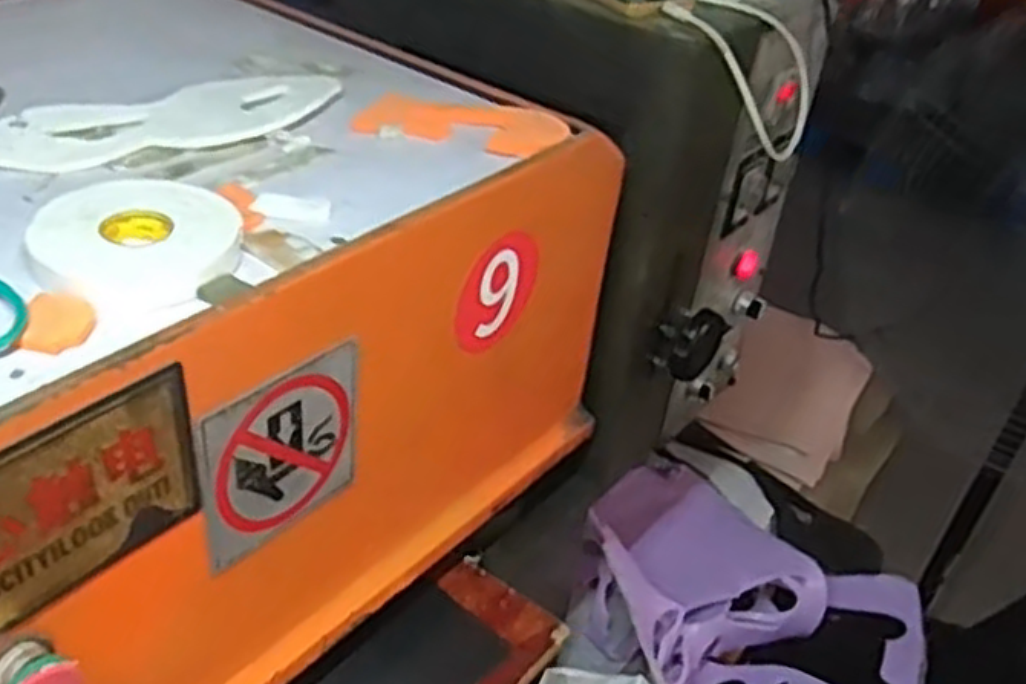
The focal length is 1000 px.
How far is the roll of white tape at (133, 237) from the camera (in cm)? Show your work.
Edge pixels: (24, 241), (242, 241)
Physical size ≈ 12.7 cm
Size in the image = 242 - 24 = 218 px
Depth = focal length · physical size / size in the image = 1000 · 12.7 / 218 = 58.3 cm
